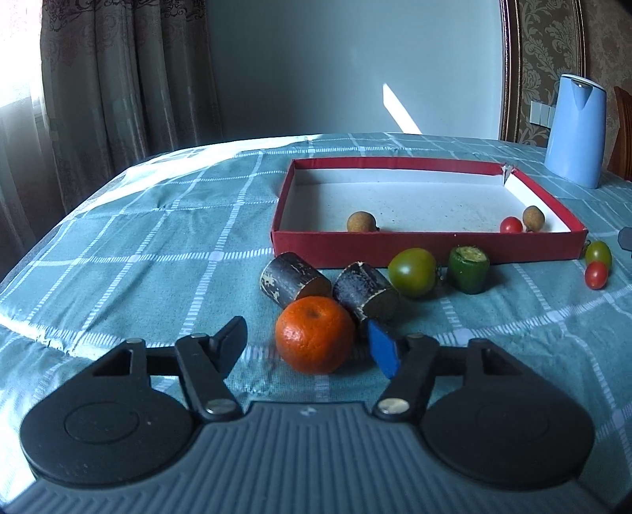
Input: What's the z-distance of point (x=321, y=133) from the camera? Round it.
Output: 1.18 meters
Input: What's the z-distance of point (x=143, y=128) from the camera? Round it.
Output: 0.83 meters
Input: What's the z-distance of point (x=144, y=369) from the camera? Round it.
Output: 0.07 meters
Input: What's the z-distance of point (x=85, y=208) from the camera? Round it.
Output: 0.39 meters
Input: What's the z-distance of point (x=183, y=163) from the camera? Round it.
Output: 0.53 meters
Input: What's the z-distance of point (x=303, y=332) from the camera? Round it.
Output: 0.14 meters
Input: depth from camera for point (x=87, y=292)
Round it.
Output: 0.21 meters
